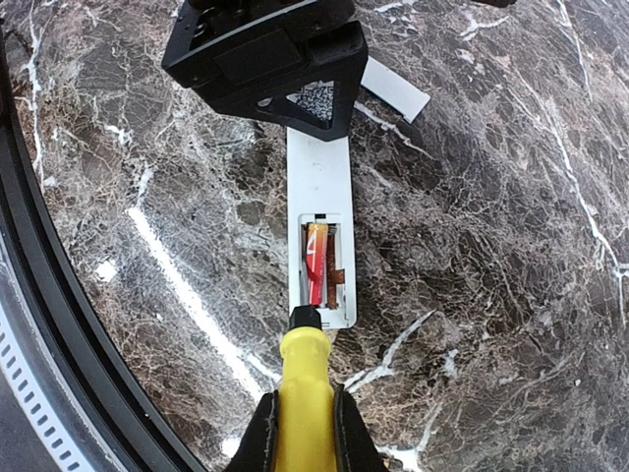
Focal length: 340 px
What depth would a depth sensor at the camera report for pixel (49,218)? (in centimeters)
20.6
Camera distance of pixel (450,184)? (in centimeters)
20.1
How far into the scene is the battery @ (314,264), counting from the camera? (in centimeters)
17.3
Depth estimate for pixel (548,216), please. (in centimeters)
19.6
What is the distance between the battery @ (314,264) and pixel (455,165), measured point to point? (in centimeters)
11.5
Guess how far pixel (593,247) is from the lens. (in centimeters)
19.2
